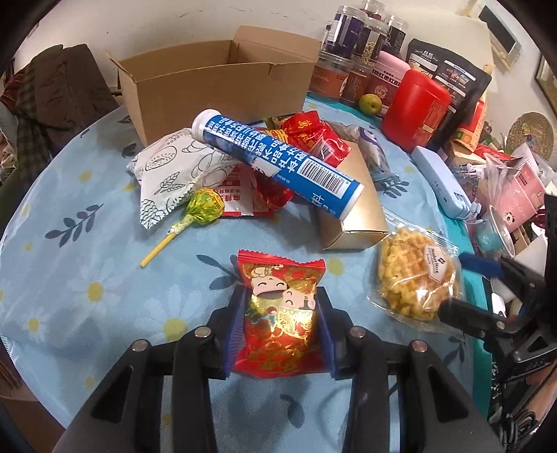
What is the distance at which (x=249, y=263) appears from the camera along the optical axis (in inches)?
4.71

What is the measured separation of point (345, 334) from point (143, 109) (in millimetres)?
220

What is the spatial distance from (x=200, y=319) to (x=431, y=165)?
373 millimetres

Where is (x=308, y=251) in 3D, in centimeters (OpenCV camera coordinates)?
(2.4, 1.2, 16.5)

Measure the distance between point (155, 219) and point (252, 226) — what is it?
7.4 centimetres

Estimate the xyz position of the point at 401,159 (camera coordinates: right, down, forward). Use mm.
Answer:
(196, -120, 283)

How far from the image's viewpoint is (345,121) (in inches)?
12.72

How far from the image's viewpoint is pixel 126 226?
0.14 meters

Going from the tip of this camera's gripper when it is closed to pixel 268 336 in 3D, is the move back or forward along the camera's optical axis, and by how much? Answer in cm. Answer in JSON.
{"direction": "back", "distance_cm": 3.8}

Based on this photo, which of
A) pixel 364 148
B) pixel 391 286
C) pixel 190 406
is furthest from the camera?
pixel 364 148

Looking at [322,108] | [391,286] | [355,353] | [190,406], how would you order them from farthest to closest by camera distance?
1. [322,108]
2. [391,286]
3. [355,353]
4. [190,406]

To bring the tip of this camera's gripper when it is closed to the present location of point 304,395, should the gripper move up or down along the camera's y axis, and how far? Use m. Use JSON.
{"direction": "down", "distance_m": 0.064}

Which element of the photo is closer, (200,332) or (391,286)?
(200,332)

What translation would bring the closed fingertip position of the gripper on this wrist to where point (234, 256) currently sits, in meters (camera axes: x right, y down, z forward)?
(-0.031, -0.020, 0.018)

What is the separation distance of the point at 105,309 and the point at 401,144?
1.507 ft

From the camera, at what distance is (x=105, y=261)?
4.76 inches

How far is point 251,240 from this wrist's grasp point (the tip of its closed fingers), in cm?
4.7

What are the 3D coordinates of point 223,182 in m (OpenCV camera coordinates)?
(-0.047, -0.046, 0.177)

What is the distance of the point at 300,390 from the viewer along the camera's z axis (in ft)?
0.35

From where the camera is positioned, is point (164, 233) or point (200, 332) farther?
point (164, 233)

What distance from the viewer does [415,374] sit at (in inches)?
1.92

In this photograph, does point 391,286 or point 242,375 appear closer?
point 242,375

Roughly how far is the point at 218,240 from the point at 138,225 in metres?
0.07

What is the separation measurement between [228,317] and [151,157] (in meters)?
0.14

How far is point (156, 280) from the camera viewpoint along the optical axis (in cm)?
12.6

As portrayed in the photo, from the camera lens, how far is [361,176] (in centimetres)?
16.7

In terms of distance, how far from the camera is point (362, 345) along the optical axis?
0.222ft
